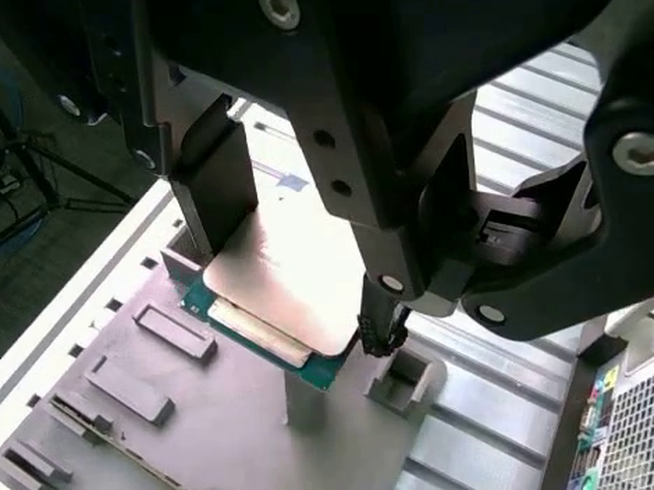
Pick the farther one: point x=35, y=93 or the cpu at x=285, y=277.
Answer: point x=35, y=93
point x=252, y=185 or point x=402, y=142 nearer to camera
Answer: point x=402, y=142
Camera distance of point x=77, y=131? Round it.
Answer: 157 centimetres
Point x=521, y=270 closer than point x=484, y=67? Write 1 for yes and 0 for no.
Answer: 0
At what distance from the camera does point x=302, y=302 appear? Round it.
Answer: 14 centimetres
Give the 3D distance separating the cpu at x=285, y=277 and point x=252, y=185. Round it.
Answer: 3 centimetres
